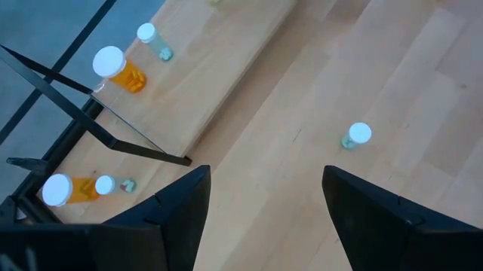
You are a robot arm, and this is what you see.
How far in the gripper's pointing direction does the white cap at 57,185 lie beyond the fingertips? 0.205 m
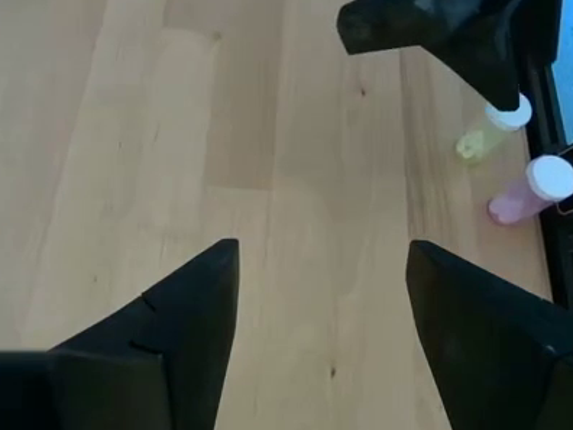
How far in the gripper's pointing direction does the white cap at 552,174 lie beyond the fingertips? 0.162 m
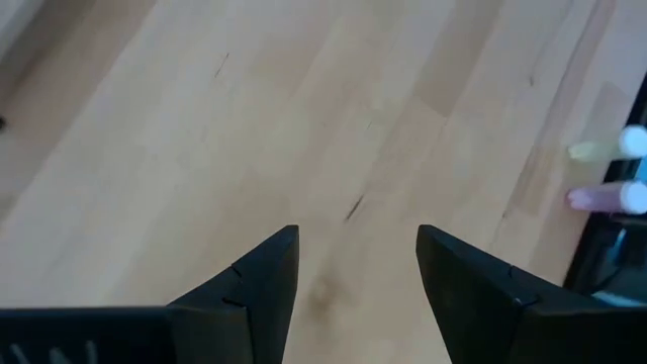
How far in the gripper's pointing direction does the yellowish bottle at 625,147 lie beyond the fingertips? 0.183 m
